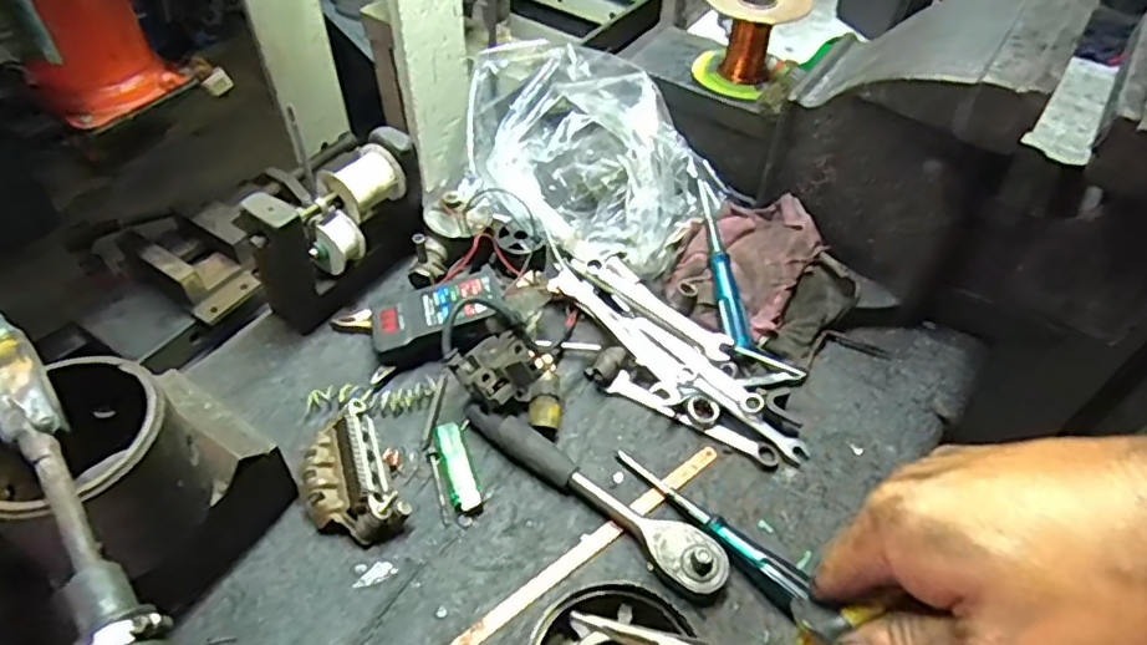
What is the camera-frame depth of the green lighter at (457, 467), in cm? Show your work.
Edges: (442, 424), (471, 513)
Actual size across the view ≈ 7.6 cm
Apparent size = √((471 − 442)² + (513 − 424)²) = 94 px
Focal length ≈ 720 px
Depth = focal length × actual size / apparent size = 720 × 7.6 / 94 = 58.2 cm
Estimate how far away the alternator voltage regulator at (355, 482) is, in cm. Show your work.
Edges: (340, 410), (395, 535)
Actual size across the view ≈ 10.6 cm
Apparent size = √((395 − 340)² + (535 − 410)²) = 137 px
Depth = focal length × actual size / apparent size = 720 × 10.6 / 137 = 55.7 cm
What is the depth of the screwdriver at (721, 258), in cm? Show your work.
Edges: (697, 177), (746, 349)
Actual size across the view ≈ 17.1 cm
Apparent size = √((746 − 697)² + (349 − 177)²) = 179 px
Depth = focal length × actual size / apparent size = 720 × 17.1 / 179 = 68.8 cm
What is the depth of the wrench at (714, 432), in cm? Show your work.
Edges: (613, 380), (781, 461)
Actual size across the view ≈ 16.2 cm
Apparent size = √((781 − 613)² + (461 − 380)²) = 187 px
Depth = focal length × actual size / apparent size = 720 × 16.2 / 187 = 62.4 cm
